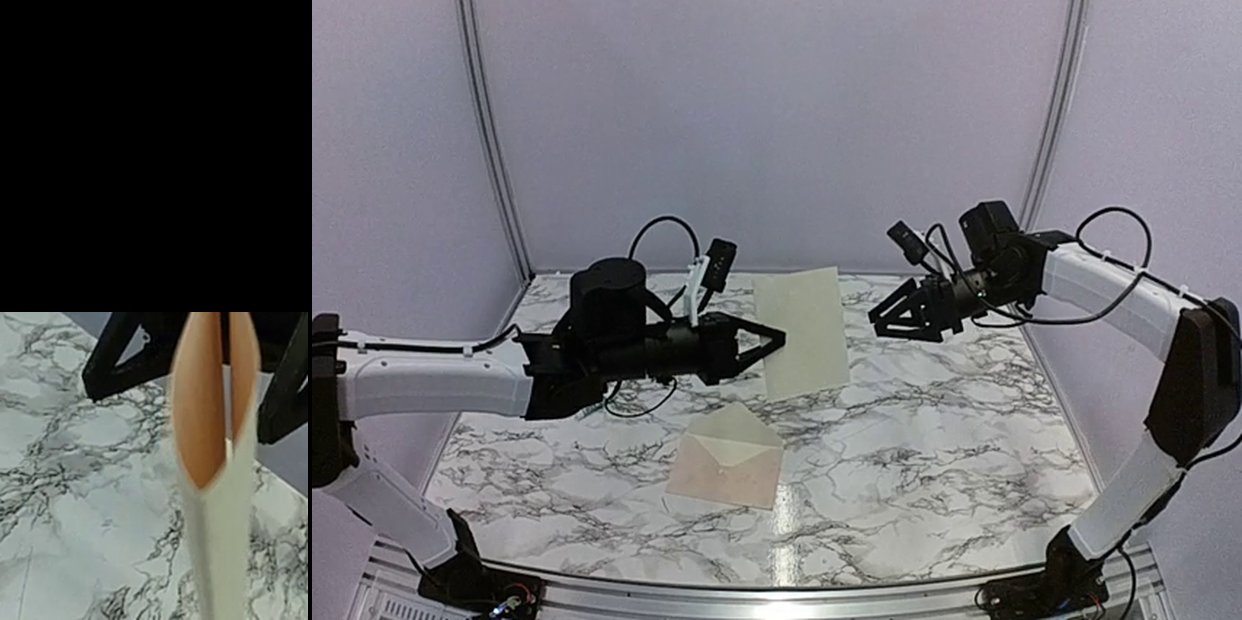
Please tell me the depth of point (254, 569) as seen from the camera. [centimeters] Leave out the unit.
Answer:
52.3
Please tell me the depth of point (103, 393) as seen from the camera. [centimeters] Leave out the unit.
Answer:
22.4
Please tell me the depth of point (29, 456) as seen from the camera. [centimeters] Leave out the unit.
Answer:
49.1
